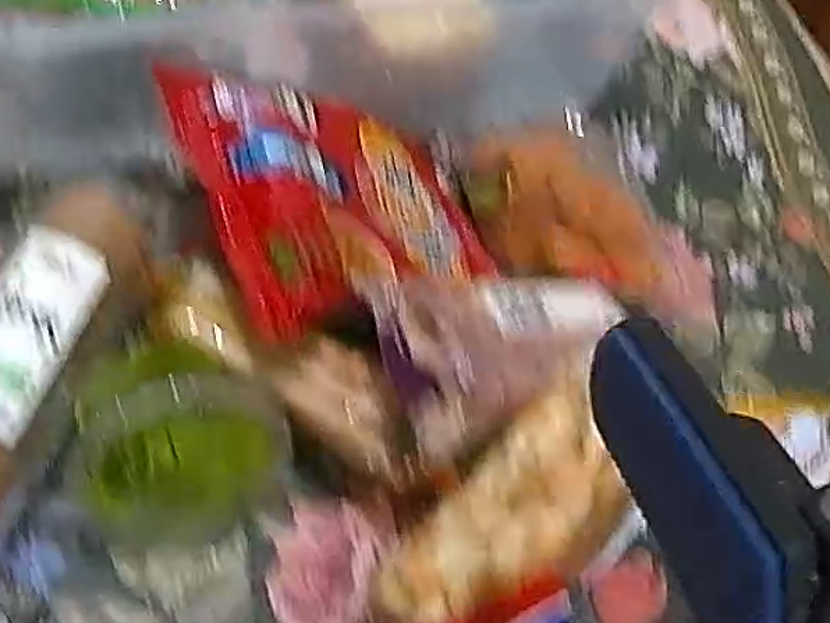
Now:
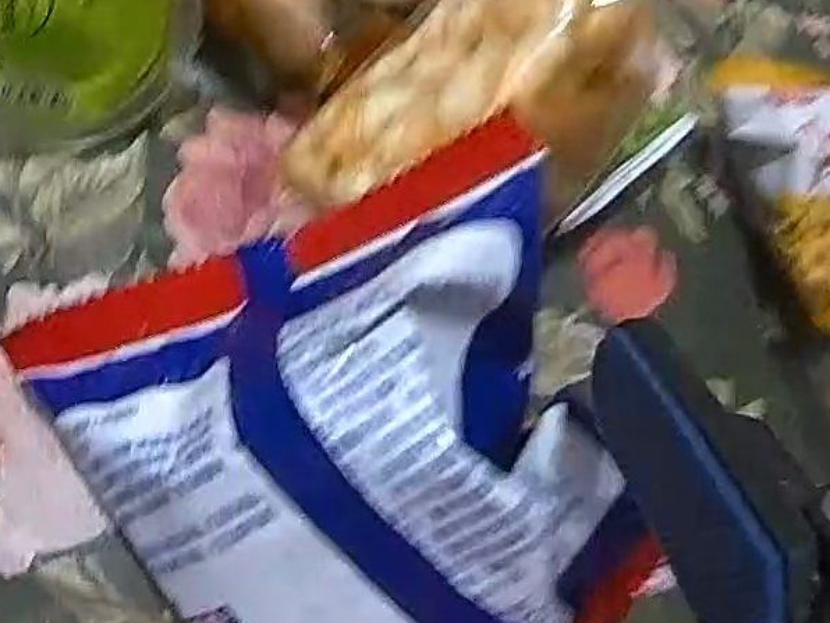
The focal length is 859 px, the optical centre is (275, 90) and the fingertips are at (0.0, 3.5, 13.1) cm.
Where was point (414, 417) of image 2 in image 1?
out of view
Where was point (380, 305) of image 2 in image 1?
out of view
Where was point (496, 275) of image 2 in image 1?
out of view
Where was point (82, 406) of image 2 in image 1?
out of view
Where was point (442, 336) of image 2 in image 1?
out of view
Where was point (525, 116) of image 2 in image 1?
[559, 571]
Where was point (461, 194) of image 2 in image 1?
out of view
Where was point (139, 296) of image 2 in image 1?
out of view
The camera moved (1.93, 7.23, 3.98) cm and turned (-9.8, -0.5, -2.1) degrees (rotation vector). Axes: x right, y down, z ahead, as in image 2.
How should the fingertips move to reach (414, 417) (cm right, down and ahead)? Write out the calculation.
Match in image 1: out of view, so can't triangulate
Estimated depth ≈ 11.2 cm
Right of the camera ≈ 1.9 cm
Down from the camera ≈ 4.5 cm
Offset = (right, down, depth) − fingertips = (1.9, 4.5, 11.2) − (0.0, 3.5, 13.1) = (1.9, 1.0, -1.9) cm
Between the fingers? yes
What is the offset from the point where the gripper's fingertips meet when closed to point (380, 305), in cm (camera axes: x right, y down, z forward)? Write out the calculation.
Match in image 1: out of view, so can't triangulate
Estimated depth ≈ 11.9 cm
Right of the camera = (x − centre x) × depth / focal length = (380 − 275) × 11.9 / 859 = 1.5 cm
Down from the camera = (y − centre y) × depth / focal length = (305 − 90) × 11.9 / 859 = 3.0 cm
Offset = (right, down, depth) − fingertips = (1.5, 3.0, 11.9) − (0.0, 3.5, 13.1) = (1.5, -0.5, -1.2) cm
Between the fingers? yes
